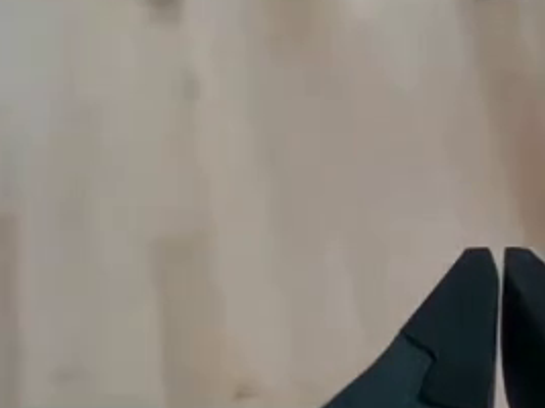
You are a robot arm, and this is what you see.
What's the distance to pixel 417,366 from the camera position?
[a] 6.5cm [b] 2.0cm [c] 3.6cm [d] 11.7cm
[a]
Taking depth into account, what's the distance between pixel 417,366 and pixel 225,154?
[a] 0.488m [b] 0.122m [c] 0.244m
[a]
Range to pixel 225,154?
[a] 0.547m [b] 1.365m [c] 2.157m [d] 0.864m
[a]
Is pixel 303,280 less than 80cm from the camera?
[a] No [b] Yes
[b]
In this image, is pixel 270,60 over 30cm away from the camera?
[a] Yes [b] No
[a]
